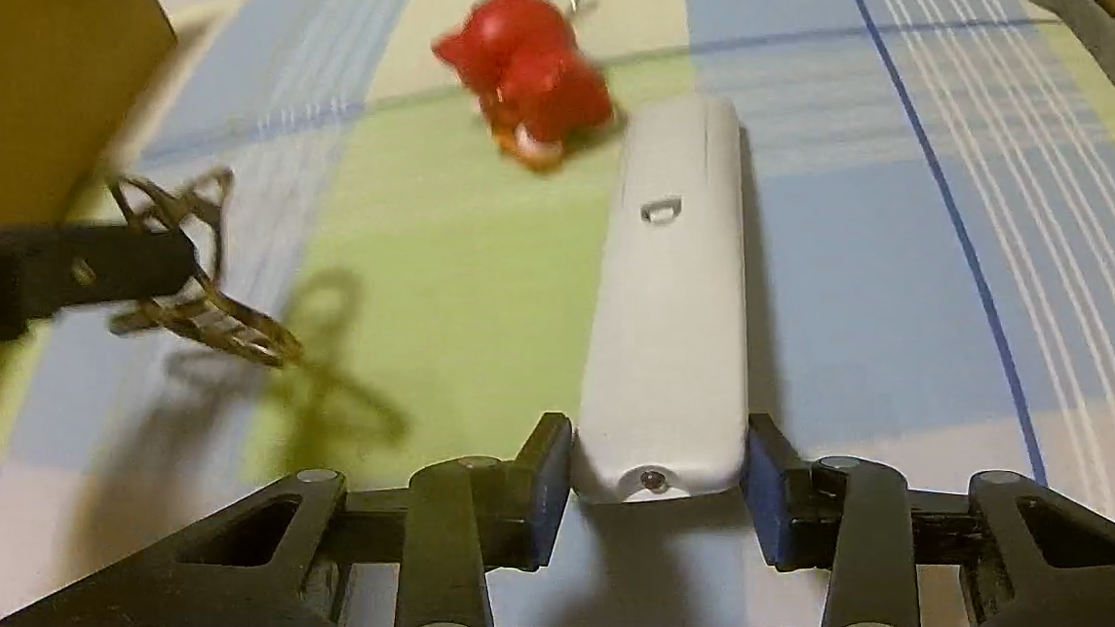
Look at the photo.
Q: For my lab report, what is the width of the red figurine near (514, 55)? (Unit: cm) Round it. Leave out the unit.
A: 4
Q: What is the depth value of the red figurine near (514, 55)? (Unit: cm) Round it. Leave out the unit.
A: 25
